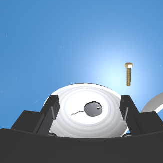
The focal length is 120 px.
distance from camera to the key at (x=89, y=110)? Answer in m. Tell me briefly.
Roughly 0.167 m.
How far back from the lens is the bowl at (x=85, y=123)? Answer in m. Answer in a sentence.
The bowl at (x=85, y=123) sits about 0.184 m away.
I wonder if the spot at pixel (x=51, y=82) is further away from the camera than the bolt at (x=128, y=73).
yes
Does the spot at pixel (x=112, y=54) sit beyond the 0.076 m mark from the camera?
yes
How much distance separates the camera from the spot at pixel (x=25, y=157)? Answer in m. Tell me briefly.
Somewhere near 0.032 m.
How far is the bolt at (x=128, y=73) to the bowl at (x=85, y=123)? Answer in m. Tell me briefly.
Estimated: 0.105 m.
